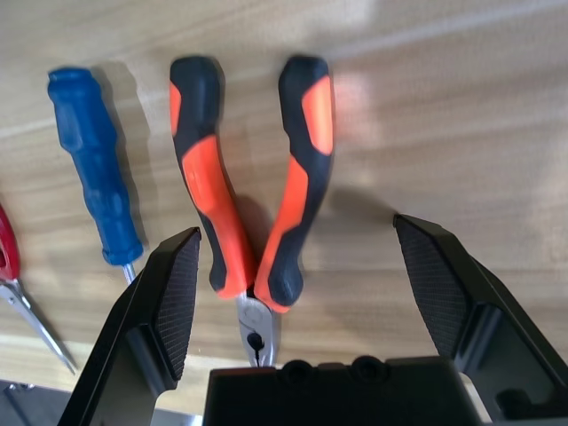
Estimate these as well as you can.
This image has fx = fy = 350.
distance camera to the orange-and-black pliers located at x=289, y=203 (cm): 13.3
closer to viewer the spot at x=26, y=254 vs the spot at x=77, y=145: spot at x=77, y=145
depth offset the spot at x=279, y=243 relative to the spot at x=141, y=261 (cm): -5.1
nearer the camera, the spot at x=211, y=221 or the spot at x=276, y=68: spot at x=276, y=68
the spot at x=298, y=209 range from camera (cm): 13.2
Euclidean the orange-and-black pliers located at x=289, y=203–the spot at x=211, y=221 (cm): 3.5
